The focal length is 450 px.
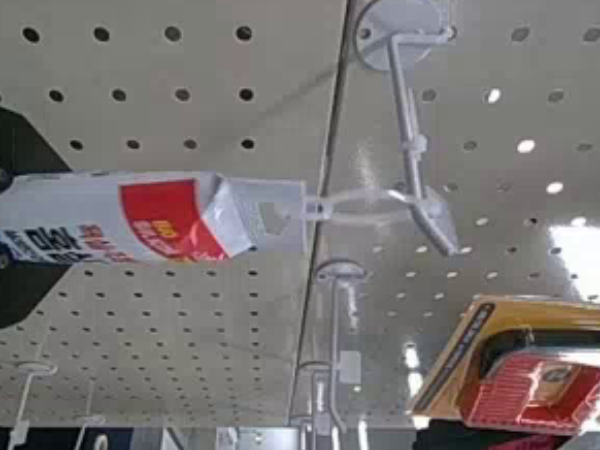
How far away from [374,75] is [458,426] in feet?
1.098

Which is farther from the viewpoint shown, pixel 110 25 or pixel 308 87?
pixel 308 87

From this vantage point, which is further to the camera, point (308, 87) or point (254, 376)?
point (254, 376)

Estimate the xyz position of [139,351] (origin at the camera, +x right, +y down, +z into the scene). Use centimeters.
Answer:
(-15.1, 11.9, 40.6)

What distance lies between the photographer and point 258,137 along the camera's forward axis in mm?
219

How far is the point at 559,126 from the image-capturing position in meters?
0.224

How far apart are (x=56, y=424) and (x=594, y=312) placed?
644 millimetres

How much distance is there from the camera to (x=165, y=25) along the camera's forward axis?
17.3 centimetres

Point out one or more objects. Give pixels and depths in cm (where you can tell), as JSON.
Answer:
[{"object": "white hook", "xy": [382, 203]}, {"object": "glue tube", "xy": [110, 219], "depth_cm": 10.0}]

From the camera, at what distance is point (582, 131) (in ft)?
0.745

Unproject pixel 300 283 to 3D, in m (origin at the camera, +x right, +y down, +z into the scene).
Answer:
(-0.001, 0.043, 0.325)

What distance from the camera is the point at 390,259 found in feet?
1.002

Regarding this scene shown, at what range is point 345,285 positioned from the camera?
327 millimetres

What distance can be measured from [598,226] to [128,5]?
28.7 centimetres

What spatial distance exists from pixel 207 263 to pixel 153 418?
1.226 feet

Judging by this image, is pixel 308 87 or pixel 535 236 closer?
pixel 308 87

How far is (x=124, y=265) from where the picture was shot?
0.296 metres

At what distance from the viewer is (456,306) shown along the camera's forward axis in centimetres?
35.9
